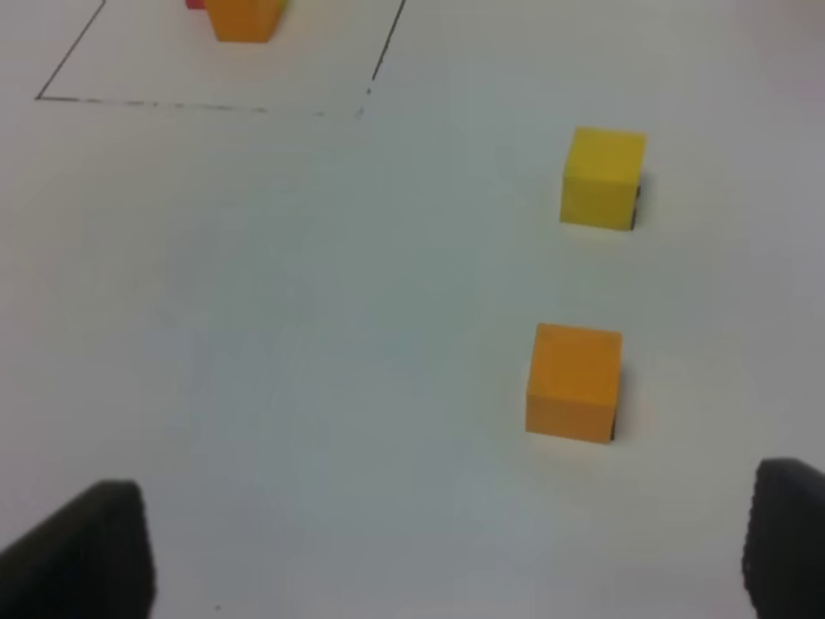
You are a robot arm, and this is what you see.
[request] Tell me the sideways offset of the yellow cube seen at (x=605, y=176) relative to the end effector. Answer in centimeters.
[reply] Close to 10.1cm right.
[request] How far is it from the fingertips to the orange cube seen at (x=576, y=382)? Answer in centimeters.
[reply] The fingertips are 23.5cm from the orange cube seen at (x=576, y=382).
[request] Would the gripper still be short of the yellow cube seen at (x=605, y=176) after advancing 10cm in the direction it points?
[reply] Yes
